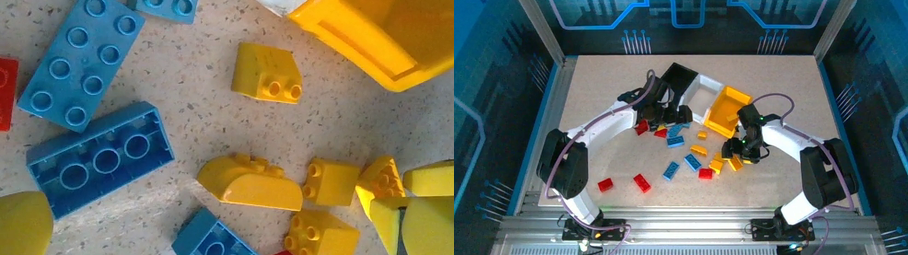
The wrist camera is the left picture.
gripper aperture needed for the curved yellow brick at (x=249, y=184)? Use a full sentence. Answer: To grasp the curved yellow brick at (x=249, y=184), the gripper must open about 28 mm.
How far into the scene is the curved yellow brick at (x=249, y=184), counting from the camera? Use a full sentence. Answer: The distance from the camera to the curved yellow brick at (x=249, y=184) is 206 mm.
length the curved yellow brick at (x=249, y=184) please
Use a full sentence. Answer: From one end to the other, the curved yellow brick at (x=249, y=184) is roughly 65 mm.
